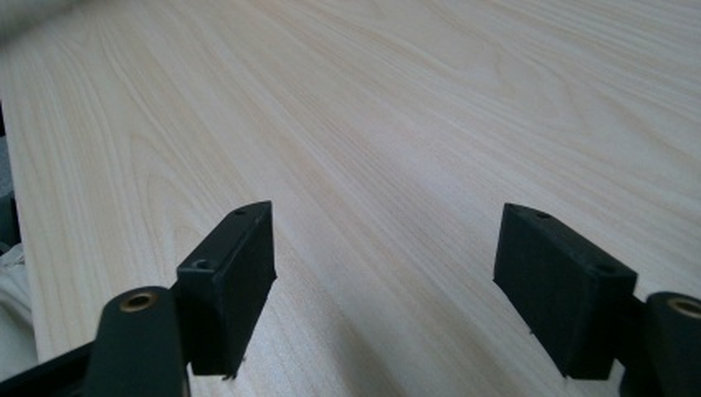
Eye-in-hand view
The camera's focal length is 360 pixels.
how far apart the spot at pixel (45,200) and the spot at pixel (427,326)
Use cm. Tell me briefly.
The distance is about 20.3 centimeters.
how far apart the spot at pixel (587,227) and the spot at pixel (136,300)
Use cm. Tell me briefly.
The distance is about 14.0 centimeters.
how far apart the spot at pixel (366,65) and the spot at pixel (518,295)
Use cm. Tell me briefly.
The distance is about 15.6 centimeters.
How far away does the spot at pixel (45,200) sit from the point where this was shot (cm)? Tell me briefly.
18.8 centimeters or so.
How far back from the lens is the spot at pixel (136,300) (cm)? Tell me briefly.
Approximately 6.6 centimeters.
From this vantage point, how far off is the spot at pixel (427,326) (cm)? Tell me briefly.
Around 12.0 centimeters.
